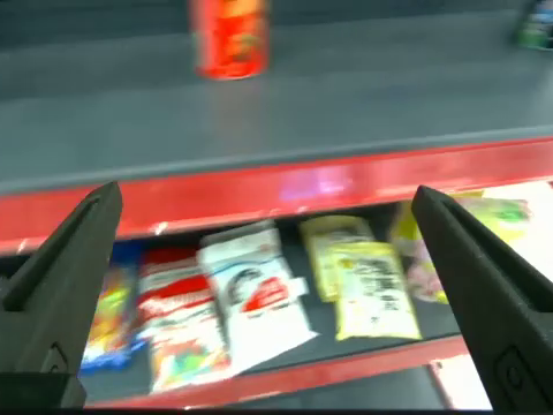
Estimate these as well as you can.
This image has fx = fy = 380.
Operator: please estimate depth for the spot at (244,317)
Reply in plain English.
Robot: The distance between the lens and the spot at (244,317) is 61.8 cm.
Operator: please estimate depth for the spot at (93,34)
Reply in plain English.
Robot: The distance between the lens and the spot at (93,34) is 47.1 cm.
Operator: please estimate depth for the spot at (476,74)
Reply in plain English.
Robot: The distance between the lens and the spot at (476,74) is 42.7 cm.
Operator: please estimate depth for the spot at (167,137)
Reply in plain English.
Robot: The distance between the lens and the spot at (167,137) is 31.6 cm.
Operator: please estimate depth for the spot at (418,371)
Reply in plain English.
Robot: The distance between the lens and the spot at (418,371) is 101.6 cm.
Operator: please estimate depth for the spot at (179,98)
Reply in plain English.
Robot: The distance between the lens and the spot at (179,98) is 36.8 cm.
